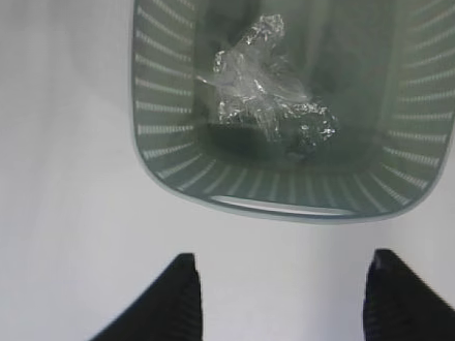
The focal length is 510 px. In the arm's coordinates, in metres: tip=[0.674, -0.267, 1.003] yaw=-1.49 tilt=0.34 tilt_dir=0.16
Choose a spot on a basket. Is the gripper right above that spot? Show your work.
Basket: pixel (158, 154)
Going straight down, the gripper lands at: (281, 176)
Offset right in the picture ≈ -0.061 m
Offset up in the picture ≈ 0.016 m
Picture right, in the arm's axes = (cos(yaw), sin(yaw)) = (cos(-1.49), sin(-1.49)) = (0.081, -0.997)
Picture up, in the arm's axes = (-sin(yaw), cos(yaw)) = (0.997, 0.081)
Move = offset right * picture right + offset up * picture up = -0.061 * (0.081, -0.997) + 0.016 * (0.997, 0.081) = (0.011, 0.062) m
New position = tip + move = (0.674, -0.267) + (0.011, 0.062) = (0.685, -0.205) m
Distance to move = sqrt(0.011^2 + 0.062^2) = 0.063 m
Lined up (within 0.02 m)? 0.063 >= 0.02, so no
